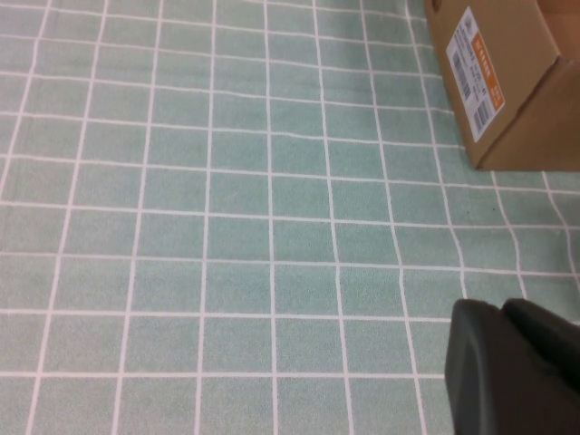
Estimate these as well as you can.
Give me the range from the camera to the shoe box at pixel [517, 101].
That's 39.5 cm.
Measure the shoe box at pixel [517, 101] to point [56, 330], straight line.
It's about 34.9 cm.
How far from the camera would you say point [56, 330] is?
Estimated at 34.6 cm.
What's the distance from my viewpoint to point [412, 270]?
Close to 40.5 cm.
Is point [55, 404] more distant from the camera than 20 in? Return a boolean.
false
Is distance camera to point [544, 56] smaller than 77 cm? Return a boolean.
true
